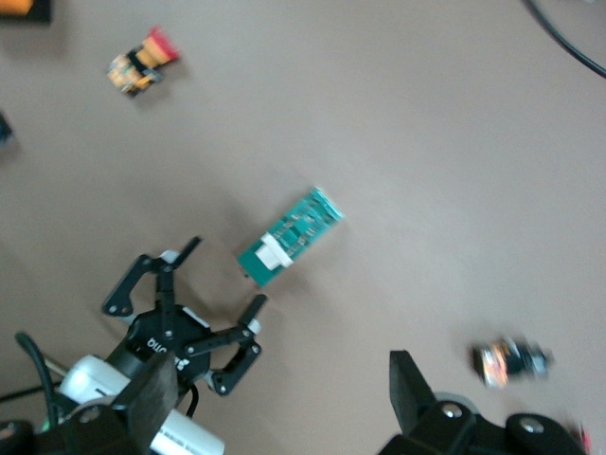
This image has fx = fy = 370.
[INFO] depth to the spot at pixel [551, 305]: 41.7cm
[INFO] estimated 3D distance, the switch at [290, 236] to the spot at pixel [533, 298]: 28.8cm
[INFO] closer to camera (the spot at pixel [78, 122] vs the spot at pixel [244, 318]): the spot at pixel [244, 318]
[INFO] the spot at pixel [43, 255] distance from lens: 44.3cm
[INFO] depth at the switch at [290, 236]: 39.6cm
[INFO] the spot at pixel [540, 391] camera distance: 42.0cm
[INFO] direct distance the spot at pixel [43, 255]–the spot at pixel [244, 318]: 27.4cm
